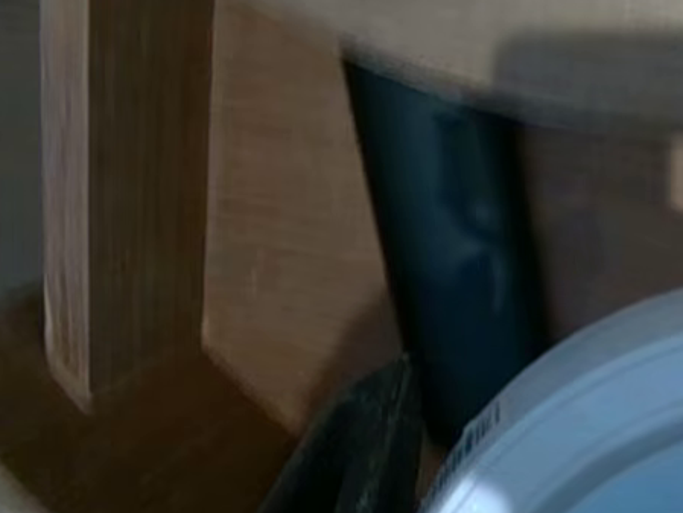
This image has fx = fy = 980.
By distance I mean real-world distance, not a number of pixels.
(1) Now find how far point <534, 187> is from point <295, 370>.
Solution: ~4.2 inches
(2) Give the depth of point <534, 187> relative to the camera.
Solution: ~12.0 inches
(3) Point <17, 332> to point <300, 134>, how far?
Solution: ~4.0 inches
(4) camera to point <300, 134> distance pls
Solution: ~13.0 inches
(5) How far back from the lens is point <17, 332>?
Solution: ~12.1 inches
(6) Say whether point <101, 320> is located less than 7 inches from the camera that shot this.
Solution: no
